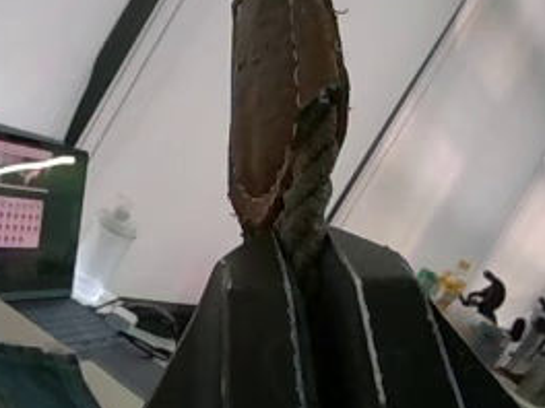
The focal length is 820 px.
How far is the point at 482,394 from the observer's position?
0.227 ft

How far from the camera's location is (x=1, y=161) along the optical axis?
1.039 m

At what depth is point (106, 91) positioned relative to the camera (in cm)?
145.7

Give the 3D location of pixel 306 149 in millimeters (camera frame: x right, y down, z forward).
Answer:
(4, -6, 96)

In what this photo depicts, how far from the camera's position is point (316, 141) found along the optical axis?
0.096 m

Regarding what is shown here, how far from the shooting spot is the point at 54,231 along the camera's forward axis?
3.842 ft

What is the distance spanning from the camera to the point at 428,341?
0.073 meters

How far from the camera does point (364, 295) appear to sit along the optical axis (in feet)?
0.252

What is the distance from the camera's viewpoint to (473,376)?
0.233 feet

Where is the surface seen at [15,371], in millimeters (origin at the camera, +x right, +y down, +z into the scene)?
(-174, 114, 542)

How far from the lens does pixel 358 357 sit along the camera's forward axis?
70mm
